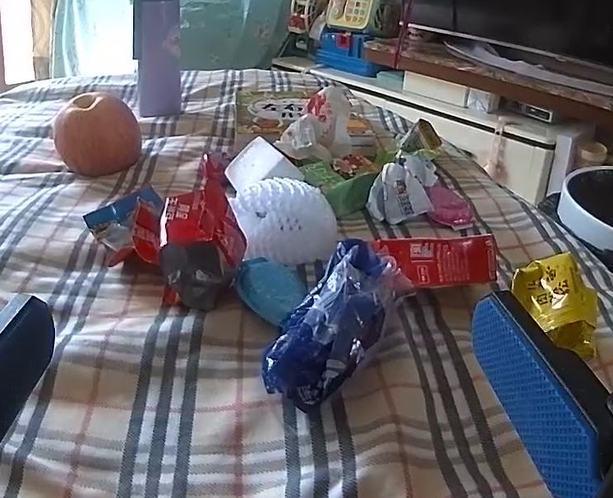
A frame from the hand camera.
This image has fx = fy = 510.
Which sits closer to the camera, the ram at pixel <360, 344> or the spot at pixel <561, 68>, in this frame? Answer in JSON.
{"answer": null}
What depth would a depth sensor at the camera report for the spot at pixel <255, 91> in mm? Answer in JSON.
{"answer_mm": 681}
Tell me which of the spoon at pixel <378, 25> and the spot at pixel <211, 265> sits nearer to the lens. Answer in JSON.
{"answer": null}
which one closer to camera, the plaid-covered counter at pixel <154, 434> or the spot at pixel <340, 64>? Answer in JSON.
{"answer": "plaid-covered counter at pixel <154, 434>"}
